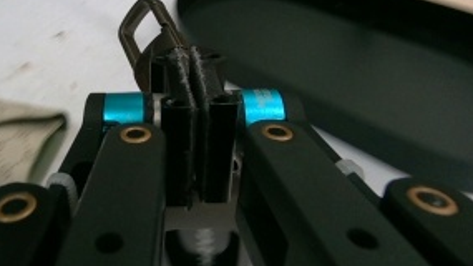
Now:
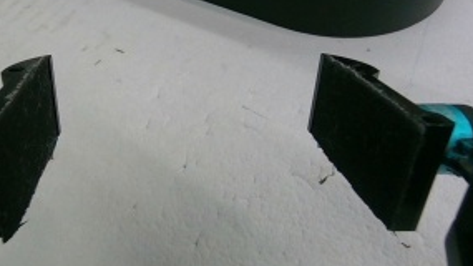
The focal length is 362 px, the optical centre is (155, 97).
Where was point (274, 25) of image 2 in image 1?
[386, 167]
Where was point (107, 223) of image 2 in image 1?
out of view
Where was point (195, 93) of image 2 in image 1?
hidden
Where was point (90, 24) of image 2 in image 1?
hidden
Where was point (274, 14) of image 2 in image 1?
[388, 158]
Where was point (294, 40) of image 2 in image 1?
hidden
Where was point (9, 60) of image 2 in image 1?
hidden
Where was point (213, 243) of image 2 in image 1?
out of view
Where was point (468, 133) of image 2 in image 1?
on the gripper
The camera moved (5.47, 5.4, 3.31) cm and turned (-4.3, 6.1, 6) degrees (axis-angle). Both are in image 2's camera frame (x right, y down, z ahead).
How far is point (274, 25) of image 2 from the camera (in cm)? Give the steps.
Match in image 1: (386, 167)
Lens distortion: small
Without the rotation = (386, 167) rotated by (4.3, -6.1, -6) degrees = (337, 115)
Parallax in y = 115 - 25 = 90 px
Pixels from centre = 115 - 97 = 18 px
Depth = (focal length × move down - pixels from centre × move ahead) / parallax = (362 × 5.4 - 18 × 3.31) / 90 = (1954.8 - 59.58) / 90 = 1895.22 / 90 = 21.1 cm
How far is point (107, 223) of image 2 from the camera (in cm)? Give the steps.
Match in image 1: out of view, so can't triangulate
Estimated depth ≈ 14.3 cm
